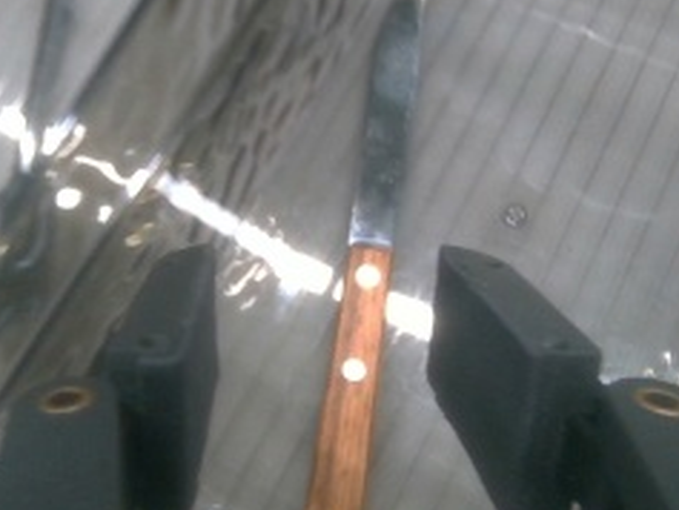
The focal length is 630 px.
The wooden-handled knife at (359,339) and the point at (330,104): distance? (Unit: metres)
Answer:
About 0.079 metres
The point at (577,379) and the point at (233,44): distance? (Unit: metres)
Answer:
About 0.100 metres
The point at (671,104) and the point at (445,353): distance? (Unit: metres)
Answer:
About 0.160 metres
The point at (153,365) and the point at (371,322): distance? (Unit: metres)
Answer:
About 0.123 metres
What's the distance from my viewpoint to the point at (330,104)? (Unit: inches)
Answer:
About 8.2 inches
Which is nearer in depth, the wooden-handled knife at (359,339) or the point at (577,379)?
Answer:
The point at (577,379)
